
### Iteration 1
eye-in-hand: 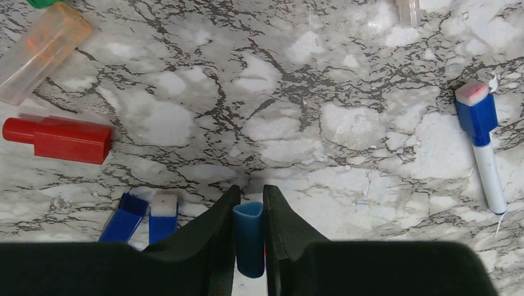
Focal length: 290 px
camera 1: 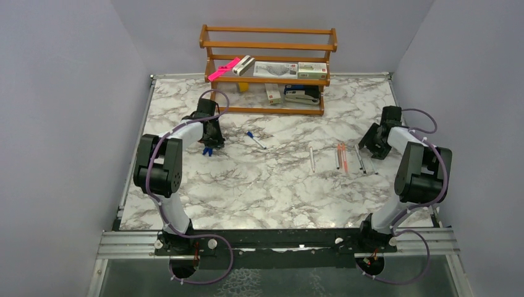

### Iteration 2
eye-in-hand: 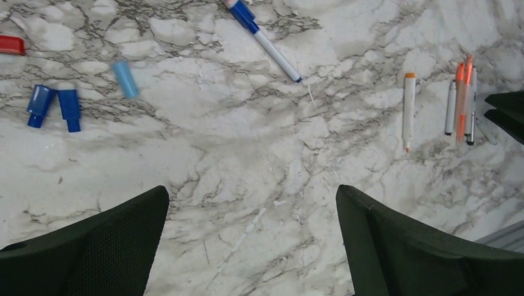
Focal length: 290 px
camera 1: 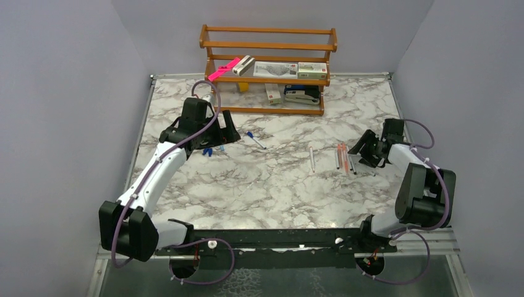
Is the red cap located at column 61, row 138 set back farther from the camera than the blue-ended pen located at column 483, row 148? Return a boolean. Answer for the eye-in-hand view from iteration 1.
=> false
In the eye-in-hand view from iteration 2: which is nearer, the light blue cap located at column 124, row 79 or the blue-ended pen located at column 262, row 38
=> the light blue cap
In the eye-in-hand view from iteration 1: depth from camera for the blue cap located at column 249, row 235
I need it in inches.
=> 4.2 inches
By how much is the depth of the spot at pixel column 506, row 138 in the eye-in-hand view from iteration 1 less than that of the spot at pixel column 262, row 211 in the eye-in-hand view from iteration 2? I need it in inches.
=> 6.5 inches
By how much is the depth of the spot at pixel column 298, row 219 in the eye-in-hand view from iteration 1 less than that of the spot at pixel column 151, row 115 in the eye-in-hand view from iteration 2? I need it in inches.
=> 7.0 inches
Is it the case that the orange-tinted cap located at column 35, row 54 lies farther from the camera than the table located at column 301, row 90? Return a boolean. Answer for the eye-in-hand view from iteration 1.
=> false
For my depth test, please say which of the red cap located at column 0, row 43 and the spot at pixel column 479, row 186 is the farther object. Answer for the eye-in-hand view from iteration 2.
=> the spot at pixel column 479, row 186
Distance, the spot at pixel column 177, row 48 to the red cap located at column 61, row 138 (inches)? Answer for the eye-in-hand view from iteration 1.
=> 2.2 inches
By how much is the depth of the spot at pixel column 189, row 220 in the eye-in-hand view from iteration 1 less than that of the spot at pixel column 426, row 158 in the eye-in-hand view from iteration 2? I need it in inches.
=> 11.9 inches
